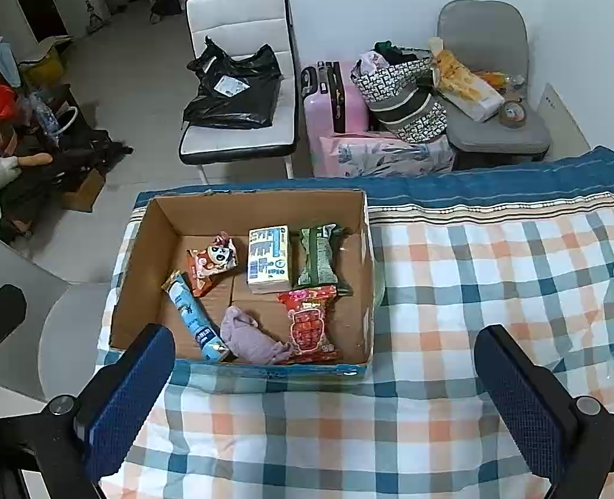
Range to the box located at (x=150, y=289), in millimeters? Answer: 521
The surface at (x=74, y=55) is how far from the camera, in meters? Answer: 2.958
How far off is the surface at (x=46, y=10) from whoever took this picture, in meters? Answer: 2.788
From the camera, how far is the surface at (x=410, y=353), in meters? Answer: 0.473
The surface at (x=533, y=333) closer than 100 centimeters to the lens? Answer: yes
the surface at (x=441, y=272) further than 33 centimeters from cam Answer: yes
